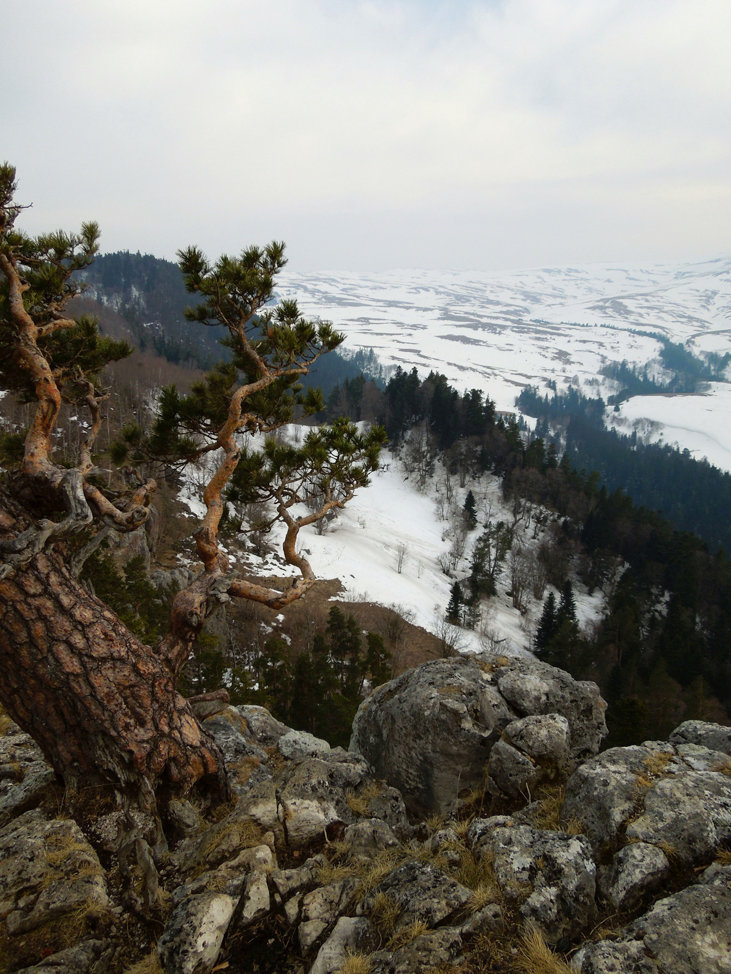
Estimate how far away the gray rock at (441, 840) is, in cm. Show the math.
Edges: (424, 847), (456, 832)
True span ≈ 36.6 cm
Apparent span = √((456 − 424)² + (847 − 832)²) = 35 px
Focal length ≈ 480 px
Depth = focal length × true span ÷ apparent span = 480 × 36.6 ÷ 35 = 501.9 cm
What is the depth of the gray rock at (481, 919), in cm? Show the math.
Edges: (460, 926), (503, 916)
True span ≈ 32.8 cm
Apparent span = √((503 − 460)² + (926 − 916)²) = 44 px
Depth = focal length × true span ÷ apparent span = 480 × 32.8 ÷ 44 = 357.8 cm
